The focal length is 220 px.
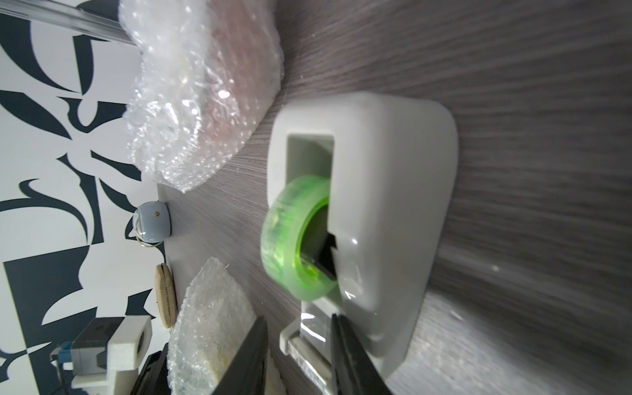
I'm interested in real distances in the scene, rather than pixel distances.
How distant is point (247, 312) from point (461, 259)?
197 millimetres

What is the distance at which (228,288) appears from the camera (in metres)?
0.220

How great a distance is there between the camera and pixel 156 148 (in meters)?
0.135

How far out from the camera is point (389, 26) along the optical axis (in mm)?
95

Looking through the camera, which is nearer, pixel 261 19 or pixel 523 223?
pixel 523 223

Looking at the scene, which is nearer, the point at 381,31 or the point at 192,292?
the point at 381,31

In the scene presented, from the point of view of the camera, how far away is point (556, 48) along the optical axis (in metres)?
0.061

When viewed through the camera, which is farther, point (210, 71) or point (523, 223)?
point (210, 71)

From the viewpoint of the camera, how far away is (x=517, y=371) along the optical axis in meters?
0.077

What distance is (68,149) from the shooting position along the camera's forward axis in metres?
0.501

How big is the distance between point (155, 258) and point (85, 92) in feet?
1.387

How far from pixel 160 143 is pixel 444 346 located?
0.174 m

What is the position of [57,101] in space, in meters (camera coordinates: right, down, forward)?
(-0.539, -0.197, 0.477)

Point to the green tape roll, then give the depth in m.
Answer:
[290,233], 0.073 m

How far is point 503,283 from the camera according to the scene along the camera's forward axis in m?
0.077

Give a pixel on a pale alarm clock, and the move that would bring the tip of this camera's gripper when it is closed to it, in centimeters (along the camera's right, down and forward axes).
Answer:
(152,222), offset (-33.2, -0.3, 37.9)

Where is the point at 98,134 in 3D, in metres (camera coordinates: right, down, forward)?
(-0.497, -0.142, 0.527)

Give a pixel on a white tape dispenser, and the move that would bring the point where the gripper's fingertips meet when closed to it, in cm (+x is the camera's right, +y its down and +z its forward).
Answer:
(393, 171), offset (2.3, -5.8, -3.5)

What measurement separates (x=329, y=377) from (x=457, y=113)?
10.9cm

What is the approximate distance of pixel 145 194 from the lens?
0.609 meters
